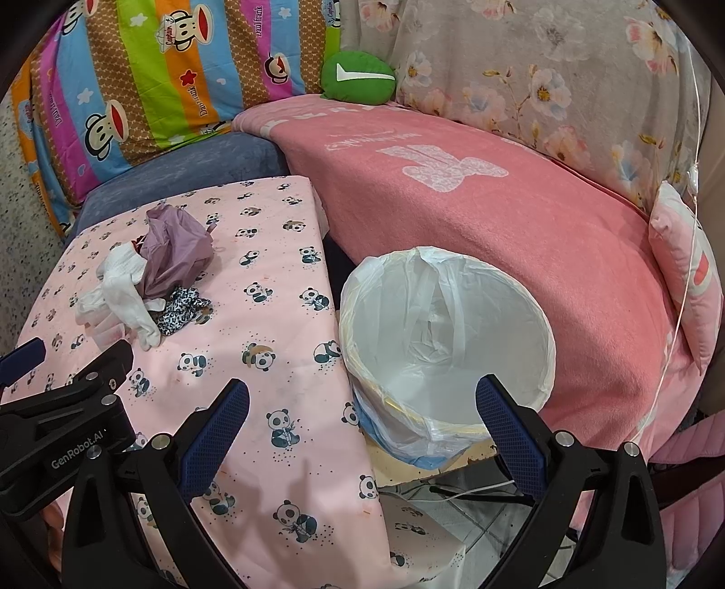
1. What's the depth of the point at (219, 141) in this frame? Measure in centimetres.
81.0 centimetres
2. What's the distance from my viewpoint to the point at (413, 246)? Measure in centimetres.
46.2 centimetres
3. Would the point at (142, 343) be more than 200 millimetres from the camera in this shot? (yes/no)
yes
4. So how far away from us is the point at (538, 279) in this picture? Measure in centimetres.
31.5 centimetres
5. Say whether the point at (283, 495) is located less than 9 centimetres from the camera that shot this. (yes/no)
no
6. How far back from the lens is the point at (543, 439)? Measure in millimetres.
65 millimetres
